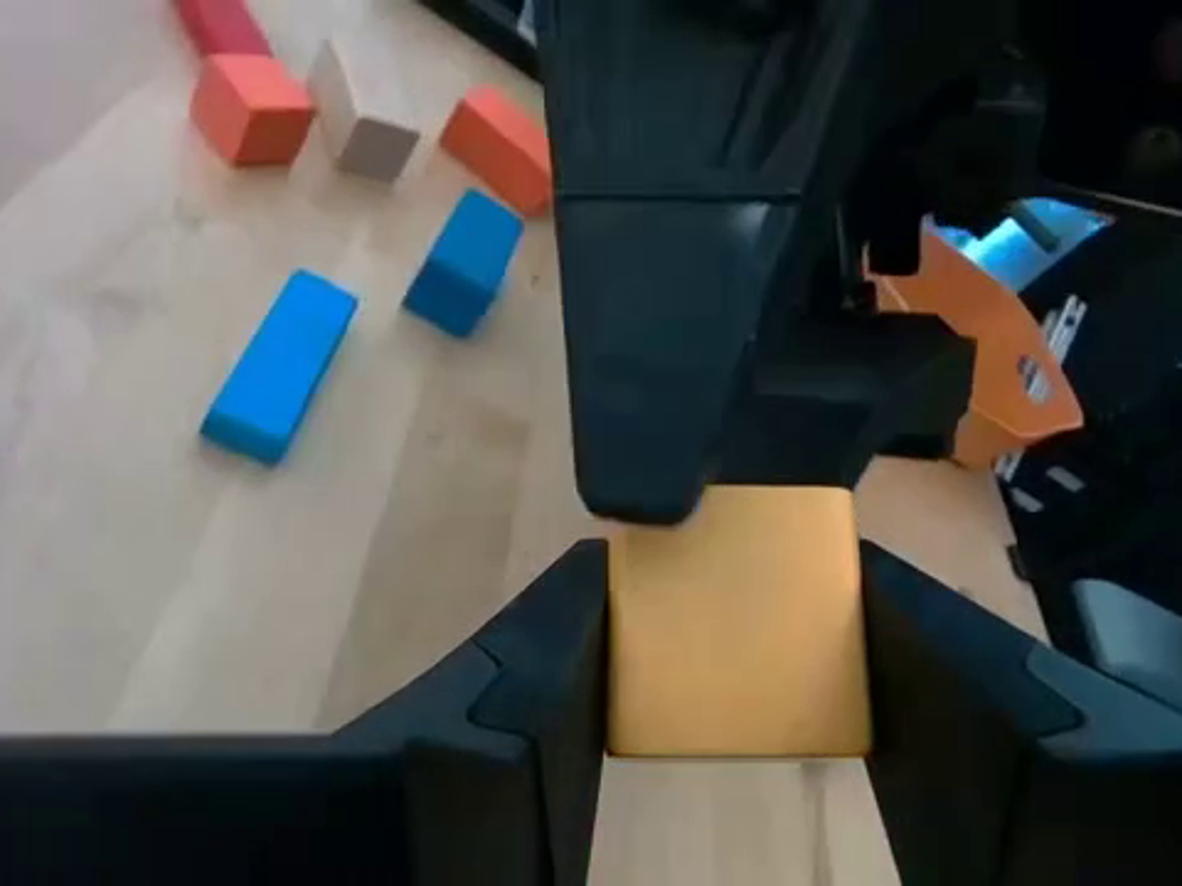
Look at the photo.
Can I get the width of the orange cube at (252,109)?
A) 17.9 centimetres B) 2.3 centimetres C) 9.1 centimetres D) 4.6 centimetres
D) 4.6 centimetres
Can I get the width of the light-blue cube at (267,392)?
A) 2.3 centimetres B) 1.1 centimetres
A) 2.3 centimetres
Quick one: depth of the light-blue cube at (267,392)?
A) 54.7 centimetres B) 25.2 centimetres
B) 25.2 centimetres
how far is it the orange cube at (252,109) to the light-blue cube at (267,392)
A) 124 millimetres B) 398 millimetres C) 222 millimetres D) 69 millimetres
A) 124 millimetres
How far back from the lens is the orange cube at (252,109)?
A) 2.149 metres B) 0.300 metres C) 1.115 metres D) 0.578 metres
B) 0.300 metres
